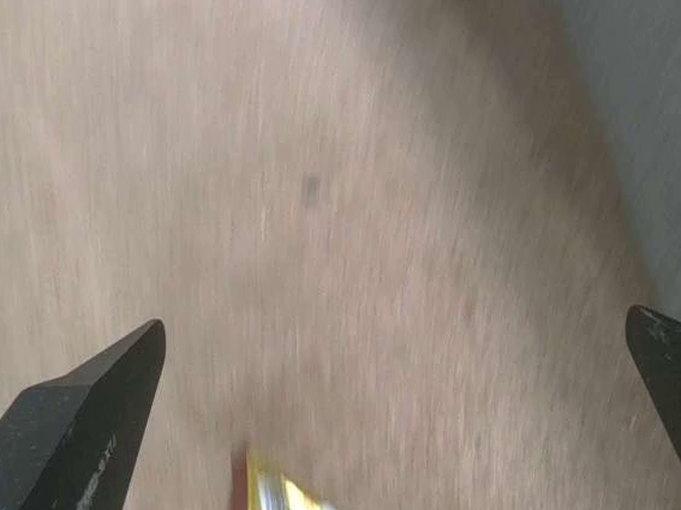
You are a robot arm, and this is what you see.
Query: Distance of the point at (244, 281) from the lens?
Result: Close to 36 cm.
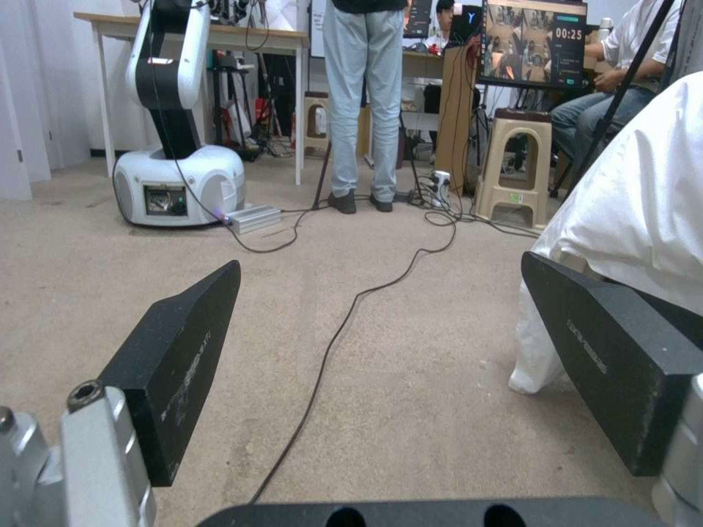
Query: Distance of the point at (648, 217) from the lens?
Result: Close to 55 cm.
